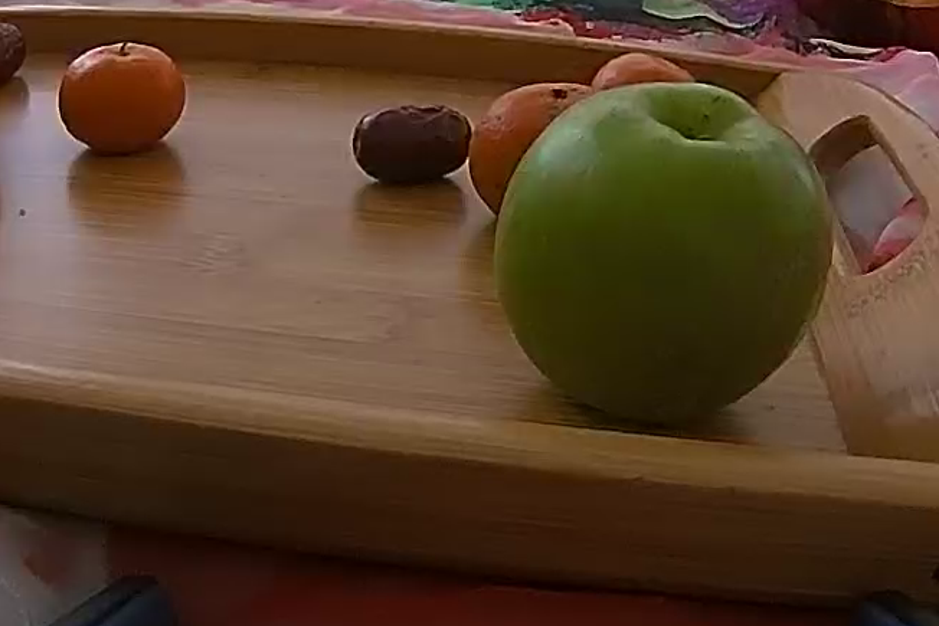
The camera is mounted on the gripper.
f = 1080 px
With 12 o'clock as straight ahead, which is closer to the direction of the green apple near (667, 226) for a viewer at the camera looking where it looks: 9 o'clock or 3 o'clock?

3 o'clock

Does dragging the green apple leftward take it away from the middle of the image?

no

